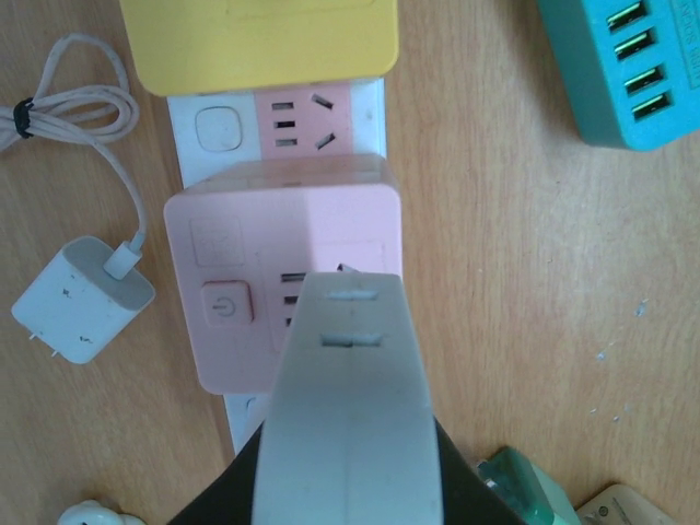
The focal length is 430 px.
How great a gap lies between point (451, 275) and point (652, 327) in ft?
0.342

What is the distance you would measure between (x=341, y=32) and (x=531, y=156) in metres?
0.123

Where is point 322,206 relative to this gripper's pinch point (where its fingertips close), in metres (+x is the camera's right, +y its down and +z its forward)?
(-0.006, -0.047, 0.007)

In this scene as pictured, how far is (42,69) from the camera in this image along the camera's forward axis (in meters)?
0.177

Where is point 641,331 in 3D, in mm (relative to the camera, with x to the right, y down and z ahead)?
(146, 36, 209)

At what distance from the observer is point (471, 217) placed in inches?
7.58

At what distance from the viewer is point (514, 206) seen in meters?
0.190

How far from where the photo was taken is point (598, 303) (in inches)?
8.07

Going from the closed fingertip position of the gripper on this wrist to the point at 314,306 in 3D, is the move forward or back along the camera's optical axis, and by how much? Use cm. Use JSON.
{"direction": "back", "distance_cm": 2.0}

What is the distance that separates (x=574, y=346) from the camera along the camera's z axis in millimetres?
213

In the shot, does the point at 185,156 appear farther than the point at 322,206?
Yes

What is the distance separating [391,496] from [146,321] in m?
0.200

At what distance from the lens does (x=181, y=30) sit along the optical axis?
0.091 m

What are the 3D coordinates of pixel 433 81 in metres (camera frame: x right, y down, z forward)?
(0.036, -0.073, 0.174)

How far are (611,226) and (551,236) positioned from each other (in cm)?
2.7

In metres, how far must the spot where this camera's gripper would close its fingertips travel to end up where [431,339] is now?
0.126

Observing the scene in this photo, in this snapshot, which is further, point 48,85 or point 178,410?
point 178,410

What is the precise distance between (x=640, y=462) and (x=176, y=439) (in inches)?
10.25

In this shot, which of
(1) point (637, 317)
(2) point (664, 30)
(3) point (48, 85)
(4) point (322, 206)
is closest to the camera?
(4) point (322, 206)

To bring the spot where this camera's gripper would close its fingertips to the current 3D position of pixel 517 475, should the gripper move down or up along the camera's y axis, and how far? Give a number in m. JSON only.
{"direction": "down", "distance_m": 0.077}

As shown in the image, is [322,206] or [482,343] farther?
[482,343]

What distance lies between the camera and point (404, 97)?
0.579 ft

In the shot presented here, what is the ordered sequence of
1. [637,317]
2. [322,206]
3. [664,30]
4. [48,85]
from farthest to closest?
[637,317], [48,85], [664,30], [322,206]

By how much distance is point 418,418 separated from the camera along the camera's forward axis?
0.054m

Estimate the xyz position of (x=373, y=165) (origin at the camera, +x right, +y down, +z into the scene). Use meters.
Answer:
(0.008, -0.028, 0.129)

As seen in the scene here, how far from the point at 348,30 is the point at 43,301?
17.6 cm

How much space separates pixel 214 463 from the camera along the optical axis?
0.246 meters
